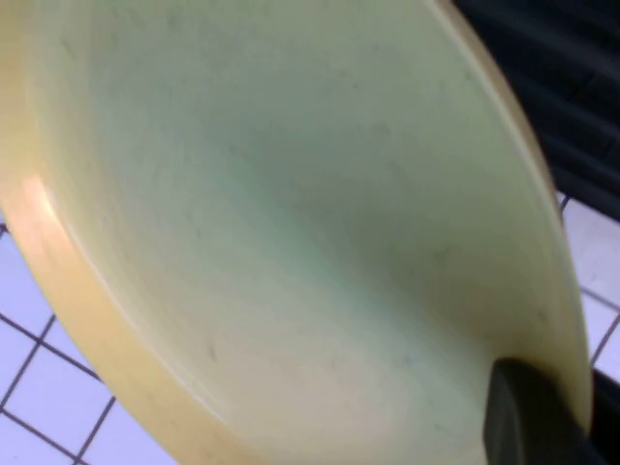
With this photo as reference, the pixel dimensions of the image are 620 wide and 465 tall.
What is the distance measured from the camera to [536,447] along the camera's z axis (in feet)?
0.270

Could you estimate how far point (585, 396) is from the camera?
0.098 meters

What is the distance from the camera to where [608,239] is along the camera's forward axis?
320mm

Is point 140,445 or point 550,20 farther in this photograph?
point 140,445

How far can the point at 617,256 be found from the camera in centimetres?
31.9

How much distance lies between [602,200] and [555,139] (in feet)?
0.131

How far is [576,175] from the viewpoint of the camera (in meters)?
0.310

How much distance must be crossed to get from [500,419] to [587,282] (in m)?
0.243

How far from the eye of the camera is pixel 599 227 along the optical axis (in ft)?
1.052

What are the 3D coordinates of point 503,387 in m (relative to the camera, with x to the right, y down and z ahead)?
(0.036, 0.027, 0.105)

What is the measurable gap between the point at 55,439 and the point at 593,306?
371mm

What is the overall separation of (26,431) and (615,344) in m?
0.397

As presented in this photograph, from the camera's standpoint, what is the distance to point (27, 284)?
437 mm

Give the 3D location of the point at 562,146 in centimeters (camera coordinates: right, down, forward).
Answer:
(13.7, -4.9, 31.2)

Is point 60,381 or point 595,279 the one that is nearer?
point 595,279

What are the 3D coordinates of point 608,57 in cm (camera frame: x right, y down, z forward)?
(15.7, -9.3, 30.3)

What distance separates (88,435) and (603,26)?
418 mm

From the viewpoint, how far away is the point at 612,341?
1.032 feet

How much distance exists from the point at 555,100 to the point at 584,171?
0.042 meters

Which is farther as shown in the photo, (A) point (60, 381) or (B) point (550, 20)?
(A) point (60, 381)

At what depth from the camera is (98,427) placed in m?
0.428
